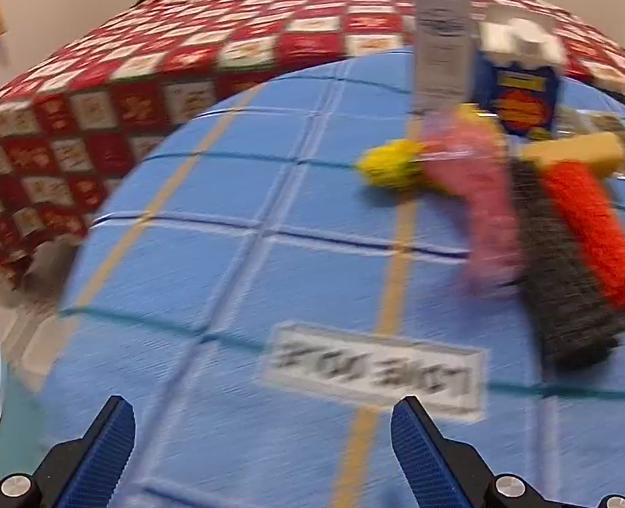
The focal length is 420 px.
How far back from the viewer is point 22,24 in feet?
5.304

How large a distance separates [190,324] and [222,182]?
12.3 cm

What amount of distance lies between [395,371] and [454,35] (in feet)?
0.912

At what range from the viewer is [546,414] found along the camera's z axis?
154mm

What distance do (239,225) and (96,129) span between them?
0.609m

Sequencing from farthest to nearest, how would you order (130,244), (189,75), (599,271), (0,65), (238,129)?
(0,65) > (189,75) > (238,129) > (130,244) > (599,271)

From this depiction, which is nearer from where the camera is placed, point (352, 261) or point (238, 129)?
point (352, 261)

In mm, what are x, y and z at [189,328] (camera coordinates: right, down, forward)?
(-59, 35, 192)

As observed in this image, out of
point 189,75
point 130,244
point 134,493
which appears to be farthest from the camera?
point 189,75

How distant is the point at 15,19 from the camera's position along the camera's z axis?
61.32 inches

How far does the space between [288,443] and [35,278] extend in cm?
130.8

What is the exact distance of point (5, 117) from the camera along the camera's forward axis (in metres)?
0.676

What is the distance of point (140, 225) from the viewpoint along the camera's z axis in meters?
0.253

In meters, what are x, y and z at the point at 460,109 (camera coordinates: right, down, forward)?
(0.108, -0.105, 0.278)

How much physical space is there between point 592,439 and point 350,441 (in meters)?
0.111

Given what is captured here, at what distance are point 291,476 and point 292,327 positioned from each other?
73 millimetres

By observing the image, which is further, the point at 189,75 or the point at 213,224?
the point at 189,75

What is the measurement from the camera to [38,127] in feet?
2.269

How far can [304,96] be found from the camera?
0.380 meters

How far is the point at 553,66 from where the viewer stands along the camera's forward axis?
0.926ft

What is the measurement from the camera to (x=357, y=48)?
562 millimetres

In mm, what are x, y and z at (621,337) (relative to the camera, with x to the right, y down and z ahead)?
(148, 34, 156)

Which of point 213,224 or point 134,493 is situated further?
point 213,224
